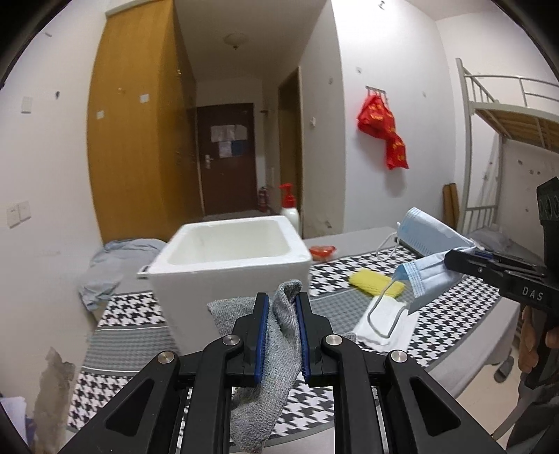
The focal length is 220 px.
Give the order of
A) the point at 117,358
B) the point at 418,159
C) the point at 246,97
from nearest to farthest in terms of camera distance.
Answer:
the point at 117,358 → the point at 418,159 → the point at 246,97

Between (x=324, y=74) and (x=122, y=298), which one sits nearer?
(x=122, y=298)

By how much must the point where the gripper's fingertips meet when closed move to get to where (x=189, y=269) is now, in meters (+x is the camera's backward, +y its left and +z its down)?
(-0.069, 0.092, -0.008)

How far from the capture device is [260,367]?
0.233 ft

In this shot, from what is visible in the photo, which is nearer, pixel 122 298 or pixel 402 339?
pixel 402 339

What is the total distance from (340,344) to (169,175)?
1.72 meters

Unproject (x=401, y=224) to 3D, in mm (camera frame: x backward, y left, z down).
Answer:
(-210, -133, -21)

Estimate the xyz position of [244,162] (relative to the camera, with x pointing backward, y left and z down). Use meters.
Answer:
(-3.688, 0.663, -1.457)

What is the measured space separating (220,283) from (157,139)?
135.4 cm

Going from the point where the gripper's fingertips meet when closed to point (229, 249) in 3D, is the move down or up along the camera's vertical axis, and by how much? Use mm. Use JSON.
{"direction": "up", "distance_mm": 24}

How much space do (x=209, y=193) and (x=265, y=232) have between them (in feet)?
12.14

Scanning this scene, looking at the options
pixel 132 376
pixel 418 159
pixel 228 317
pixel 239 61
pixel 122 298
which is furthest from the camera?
pixel 239 61

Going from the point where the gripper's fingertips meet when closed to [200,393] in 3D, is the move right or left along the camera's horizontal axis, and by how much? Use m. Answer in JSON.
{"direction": "left", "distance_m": 0.025}

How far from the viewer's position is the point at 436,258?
0.523ft

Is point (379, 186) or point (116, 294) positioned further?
point (379, 186)

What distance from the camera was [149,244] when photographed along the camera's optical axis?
48.91 inches

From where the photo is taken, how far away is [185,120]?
2.14 meters

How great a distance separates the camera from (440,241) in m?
0.17

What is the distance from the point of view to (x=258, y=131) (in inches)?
138.82

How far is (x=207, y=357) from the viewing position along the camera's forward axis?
0.07 metres

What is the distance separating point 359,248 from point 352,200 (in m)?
1.04

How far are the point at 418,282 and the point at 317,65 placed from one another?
2030 millimetres

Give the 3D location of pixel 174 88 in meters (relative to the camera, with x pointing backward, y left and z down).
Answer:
(-1.399, 0.965, -1.399)

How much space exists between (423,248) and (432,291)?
5.8 centimetres

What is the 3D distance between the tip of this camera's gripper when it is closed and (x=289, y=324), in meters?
0.03

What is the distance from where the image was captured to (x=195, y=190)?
9.636 feet

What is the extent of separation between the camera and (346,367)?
0.206ft
